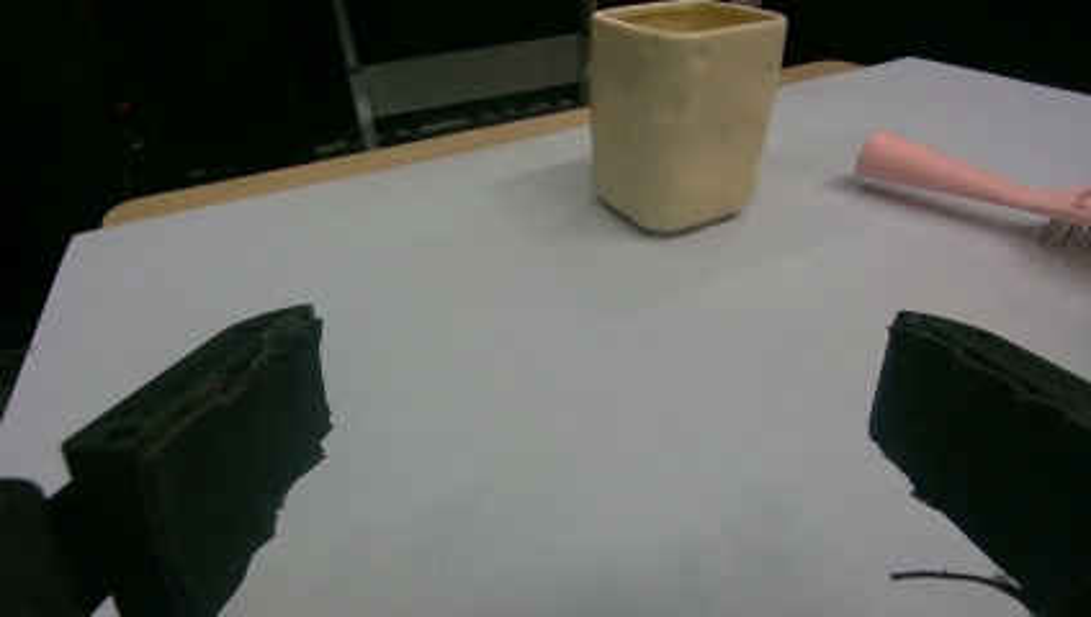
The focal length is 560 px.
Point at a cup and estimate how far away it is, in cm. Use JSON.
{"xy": [685, 114], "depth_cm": 28.1}
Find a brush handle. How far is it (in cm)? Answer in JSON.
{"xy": [958, 176], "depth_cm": 32.6}
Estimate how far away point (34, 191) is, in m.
1.161
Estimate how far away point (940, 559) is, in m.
0.171
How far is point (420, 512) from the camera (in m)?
0.190
